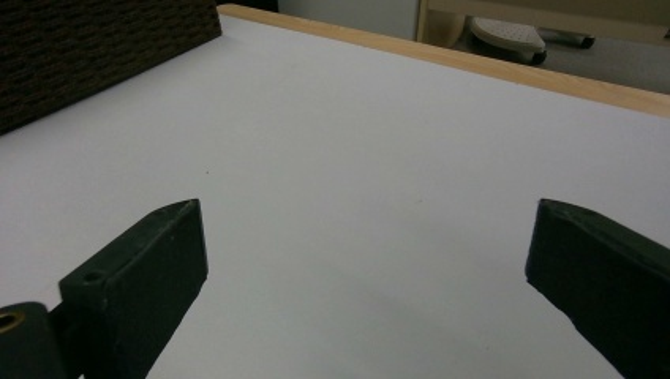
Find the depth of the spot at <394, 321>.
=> Looks like 7.7 inches.
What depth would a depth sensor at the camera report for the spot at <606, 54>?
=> Its depth is about 64.4 inches.
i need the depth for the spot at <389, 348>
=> 7.3 inches.
